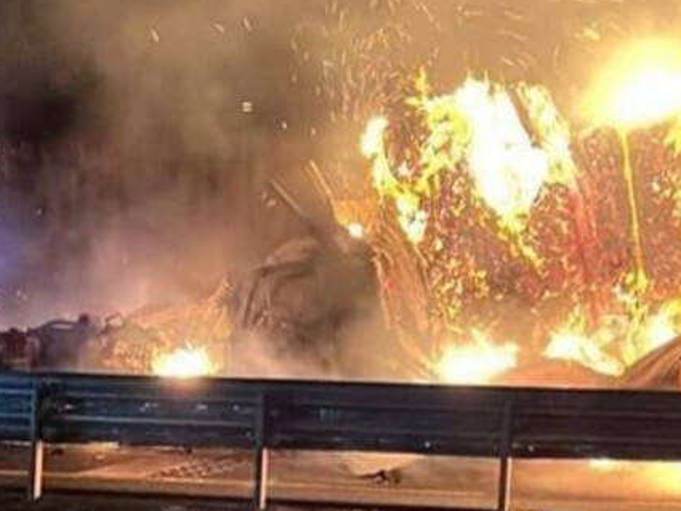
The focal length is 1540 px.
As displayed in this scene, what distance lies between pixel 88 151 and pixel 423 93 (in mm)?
17230

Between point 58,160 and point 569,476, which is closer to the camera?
point 569,476

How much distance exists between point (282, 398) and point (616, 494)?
309 cm

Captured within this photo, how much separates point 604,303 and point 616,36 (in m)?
4.51

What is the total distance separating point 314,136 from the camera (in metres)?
32.5

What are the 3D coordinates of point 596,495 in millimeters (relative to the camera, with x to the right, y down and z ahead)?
(2127, 1994, 12738)

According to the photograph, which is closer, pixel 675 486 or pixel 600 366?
pixel 675 486

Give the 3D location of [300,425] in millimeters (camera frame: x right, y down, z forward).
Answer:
(-301, 1281, 11650)

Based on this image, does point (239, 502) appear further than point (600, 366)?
No

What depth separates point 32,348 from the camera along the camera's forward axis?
2038 centimetres

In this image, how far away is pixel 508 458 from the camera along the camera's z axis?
1101cm

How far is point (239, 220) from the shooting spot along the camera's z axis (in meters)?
35.2

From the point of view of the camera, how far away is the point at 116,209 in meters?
39.3

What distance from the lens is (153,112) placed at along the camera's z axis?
120 feet

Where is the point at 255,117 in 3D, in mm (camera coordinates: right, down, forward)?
(-1887, -3062, 34135)

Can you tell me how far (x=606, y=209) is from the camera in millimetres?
24237

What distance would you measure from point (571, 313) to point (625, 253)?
2086mm

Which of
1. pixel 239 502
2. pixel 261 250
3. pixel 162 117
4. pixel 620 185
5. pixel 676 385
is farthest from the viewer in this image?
pixel 162 117

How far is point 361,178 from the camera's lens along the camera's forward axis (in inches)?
1065

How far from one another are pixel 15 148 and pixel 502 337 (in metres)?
26.3

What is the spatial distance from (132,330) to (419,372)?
14.5 feet

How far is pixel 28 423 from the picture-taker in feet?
41.2

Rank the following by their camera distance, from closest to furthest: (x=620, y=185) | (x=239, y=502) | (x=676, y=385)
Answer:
(x=239, y=502)
(x=676, y=385)
(x=620, y=185)
